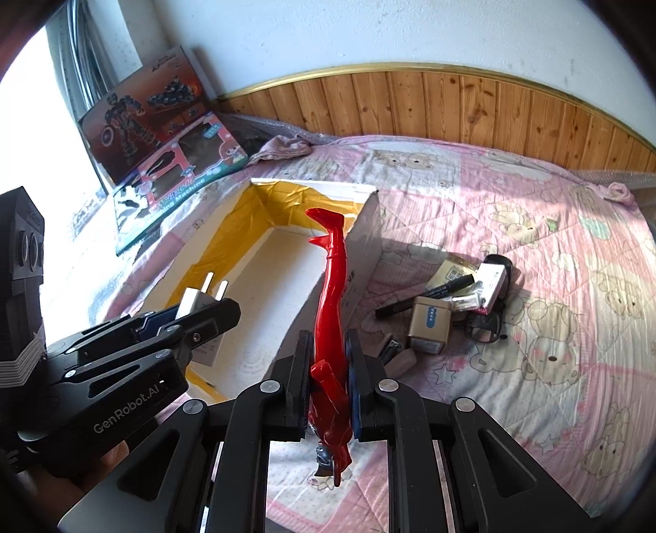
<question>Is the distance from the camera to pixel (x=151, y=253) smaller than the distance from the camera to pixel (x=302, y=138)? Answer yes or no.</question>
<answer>Yes.</answer>
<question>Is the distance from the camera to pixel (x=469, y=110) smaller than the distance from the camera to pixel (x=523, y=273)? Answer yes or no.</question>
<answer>No.</answer>
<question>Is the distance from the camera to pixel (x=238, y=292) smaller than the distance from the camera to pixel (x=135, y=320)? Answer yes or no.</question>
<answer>No.</answer>
